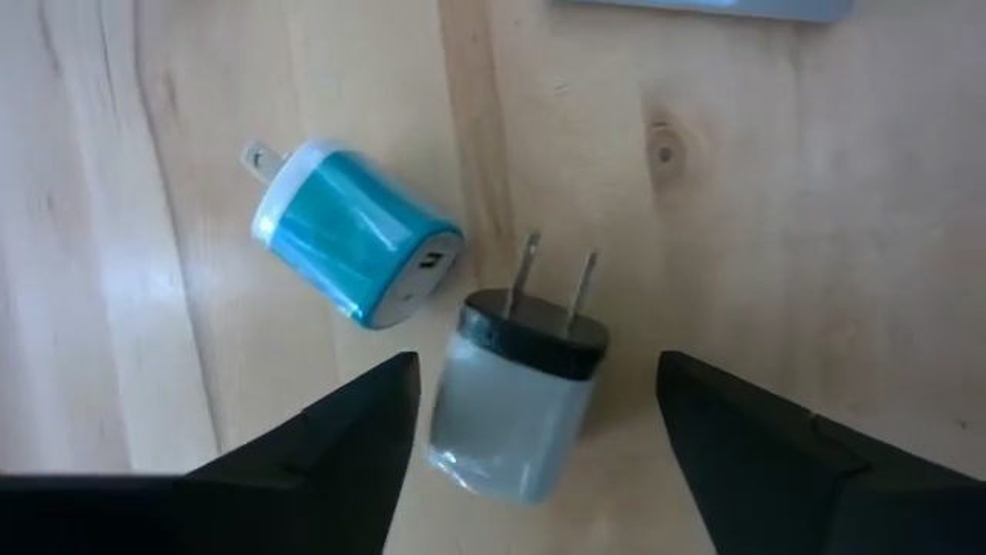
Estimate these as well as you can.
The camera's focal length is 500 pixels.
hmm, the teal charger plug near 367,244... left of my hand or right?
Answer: left
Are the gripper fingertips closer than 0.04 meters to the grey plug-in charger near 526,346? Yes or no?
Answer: yes
